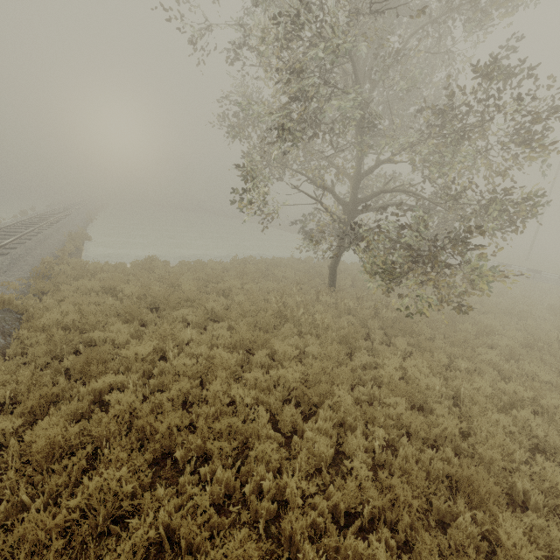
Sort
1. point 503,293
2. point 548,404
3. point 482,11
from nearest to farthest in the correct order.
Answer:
point 548,404
point 482,11
point 503,293

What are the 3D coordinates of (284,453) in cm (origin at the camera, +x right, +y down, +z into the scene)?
(8, 281, 453)

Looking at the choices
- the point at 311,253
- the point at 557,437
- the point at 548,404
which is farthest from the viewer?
the point at 311,253

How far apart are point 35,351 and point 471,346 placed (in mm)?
11999

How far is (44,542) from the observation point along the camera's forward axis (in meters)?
2.93

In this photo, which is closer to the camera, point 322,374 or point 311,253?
point 322,374

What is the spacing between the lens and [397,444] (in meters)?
4.98

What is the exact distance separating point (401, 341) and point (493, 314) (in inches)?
256

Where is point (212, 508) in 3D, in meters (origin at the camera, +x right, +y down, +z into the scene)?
(-0.85, 2.85, 3.49)

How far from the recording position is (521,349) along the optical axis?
864 centimetres

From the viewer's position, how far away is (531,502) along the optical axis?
162 inches

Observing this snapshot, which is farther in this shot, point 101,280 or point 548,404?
point 101,280

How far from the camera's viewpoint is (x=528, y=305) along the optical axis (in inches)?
551

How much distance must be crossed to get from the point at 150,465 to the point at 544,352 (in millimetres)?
11106

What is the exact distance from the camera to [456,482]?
4.53 m

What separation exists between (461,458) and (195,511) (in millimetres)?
4346

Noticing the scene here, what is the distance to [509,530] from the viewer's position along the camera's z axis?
11.0 ft

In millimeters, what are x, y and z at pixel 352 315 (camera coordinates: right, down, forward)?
(2798, 1373, 10852)

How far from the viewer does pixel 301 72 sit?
6.27 metres

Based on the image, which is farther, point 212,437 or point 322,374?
point 322,374

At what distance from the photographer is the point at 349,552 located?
311cm

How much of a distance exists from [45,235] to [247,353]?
1765 centimetres
